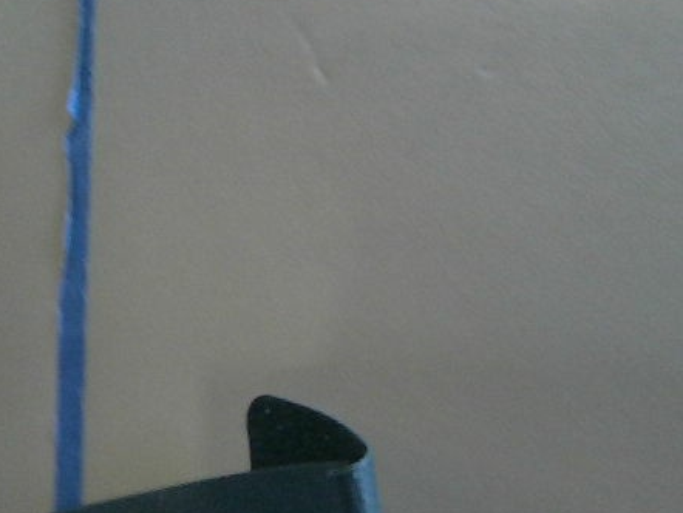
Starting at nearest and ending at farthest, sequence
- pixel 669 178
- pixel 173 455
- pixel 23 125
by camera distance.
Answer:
pixel 669 178, pixel 173 455, pixel 23 125

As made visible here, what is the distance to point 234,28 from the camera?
207 mm

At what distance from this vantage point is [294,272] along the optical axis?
0.648 feet

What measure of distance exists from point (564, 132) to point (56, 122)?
150 millimetres

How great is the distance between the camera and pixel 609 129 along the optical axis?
0.18m

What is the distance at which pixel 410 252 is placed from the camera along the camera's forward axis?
0.621 feet

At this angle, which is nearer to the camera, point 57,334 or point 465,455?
point 465,455

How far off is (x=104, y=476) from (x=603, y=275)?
151 mm

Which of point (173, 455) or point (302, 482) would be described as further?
point (173, 455)

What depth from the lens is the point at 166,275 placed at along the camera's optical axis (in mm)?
208

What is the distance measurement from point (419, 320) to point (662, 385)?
0.06 metres

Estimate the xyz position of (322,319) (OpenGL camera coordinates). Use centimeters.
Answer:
(-0.5, -1.7, -19.4)

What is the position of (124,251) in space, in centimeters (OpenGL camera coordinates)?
(-6.5, 0.2, -21.1)

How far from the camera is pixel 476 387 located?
183mm

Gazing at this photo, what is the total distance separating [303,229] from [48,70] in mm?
99

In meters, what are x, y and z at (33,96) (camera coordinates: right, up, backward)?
(-0.097, 0.050, -0.223)

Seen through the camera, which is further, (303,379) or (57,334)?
(57,334)

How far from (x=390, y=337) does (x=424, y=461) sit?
1.30 inches

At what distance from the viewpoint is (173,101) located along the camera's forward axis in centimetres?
21.0

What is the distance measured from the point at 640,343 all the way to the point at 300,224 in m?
0.09

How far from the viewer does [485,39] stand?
18.8 centimetres

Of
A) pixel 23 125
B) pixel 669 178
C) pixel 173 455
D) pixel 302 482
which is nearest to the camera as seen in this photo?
pixel 302 482

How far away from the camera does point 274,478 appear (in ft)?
0.46
